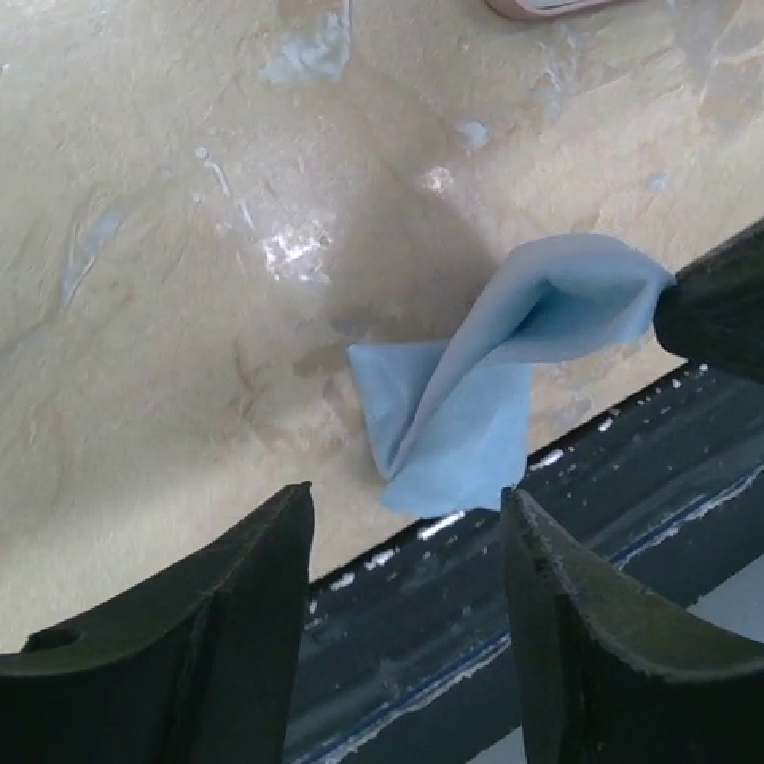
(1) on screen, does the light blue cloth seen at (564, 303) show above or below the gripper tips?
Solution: Above.
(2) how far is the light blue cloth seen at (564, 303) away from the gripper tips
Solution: 0.054 m.
